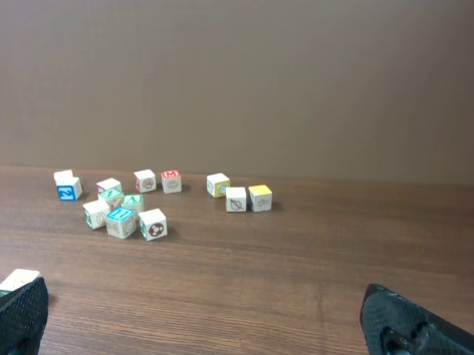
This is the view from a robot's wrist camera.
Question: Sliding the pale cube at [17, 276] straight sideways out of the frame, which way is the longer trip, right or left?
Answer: right

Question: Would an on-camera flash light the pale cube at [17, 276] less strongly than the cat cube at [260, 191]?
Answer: no

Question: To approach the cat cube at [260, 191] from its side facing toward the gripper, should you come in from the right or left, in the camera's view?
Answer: left

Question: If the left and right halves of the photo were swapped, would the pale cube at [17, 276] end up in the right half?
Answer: yes

